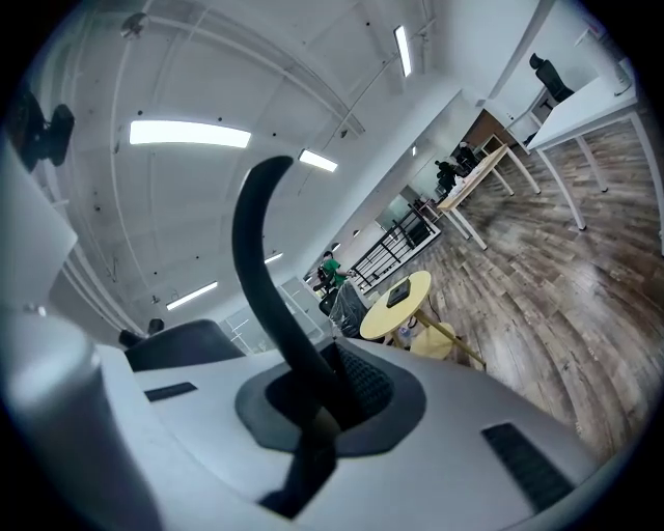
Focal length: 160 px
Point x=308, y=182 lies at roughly 407.5 cm from the camera.
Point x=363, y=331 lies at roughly 97.7 cm from the camera.
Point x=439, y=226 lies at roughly 406.0 cm from the camera.
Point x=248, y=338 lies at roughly 383.1 cm from the camera.
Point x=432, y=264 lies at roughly 265.9 cm from the camera.
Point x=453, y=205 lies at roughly 157.8 cm from the camera.
